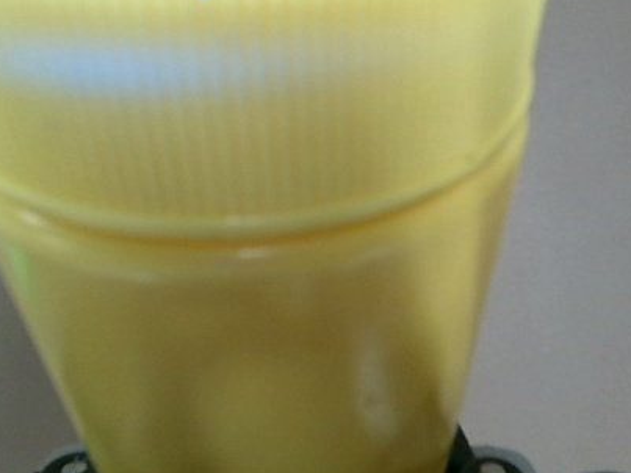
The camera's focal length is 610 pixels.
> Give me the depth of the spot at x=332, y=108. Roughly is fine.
Around 0.15 metres.
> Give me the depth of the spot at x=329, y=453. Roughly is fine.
Around 0.08 metres.
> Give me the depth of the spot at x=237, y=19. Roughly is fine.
Around 0.13 metres.
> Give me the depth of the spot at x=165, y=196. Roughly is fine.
Around 0.13 metres.
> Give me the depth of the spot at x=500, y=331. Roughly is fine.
Around 0.35 metres.
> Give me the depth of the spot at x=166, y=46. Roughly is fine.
Around 0.12 metres.
